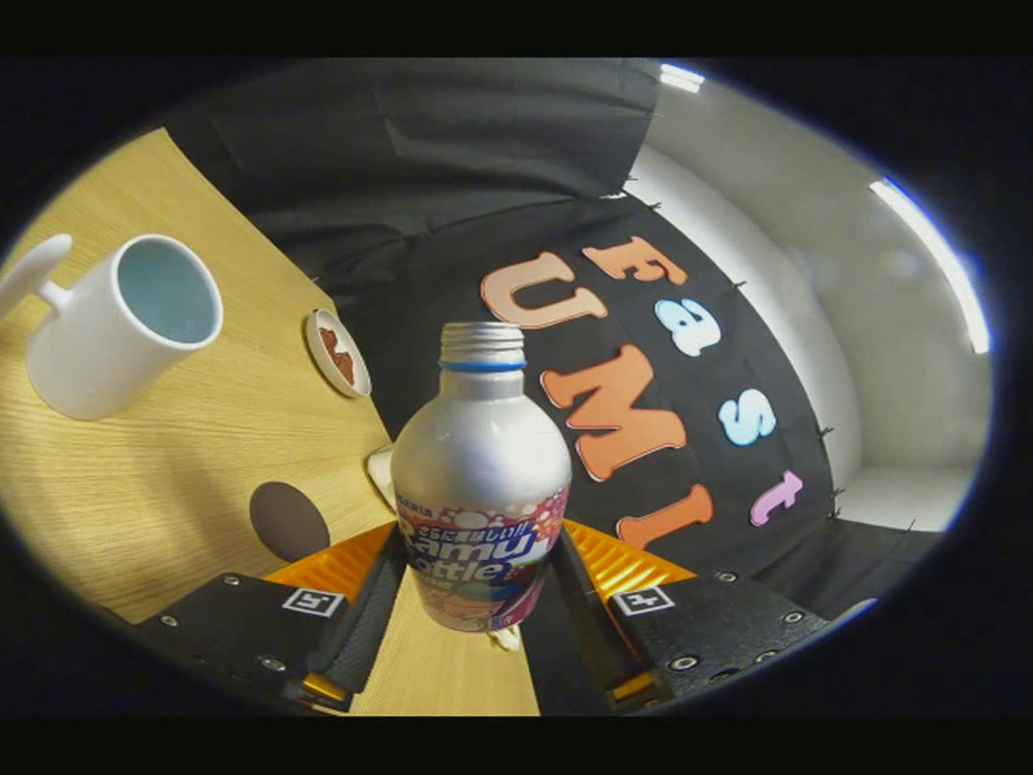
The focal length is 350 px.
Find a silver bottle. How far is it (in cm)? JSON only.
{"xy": [482, 455], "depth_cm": 10.0}
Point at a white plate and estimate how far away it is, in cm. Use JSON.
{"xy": [314, 326], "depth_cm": 45.6}
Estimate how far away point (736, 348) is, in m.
0.753
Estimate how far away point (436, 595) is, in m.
0.120
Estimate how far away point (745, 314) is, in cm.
76.2
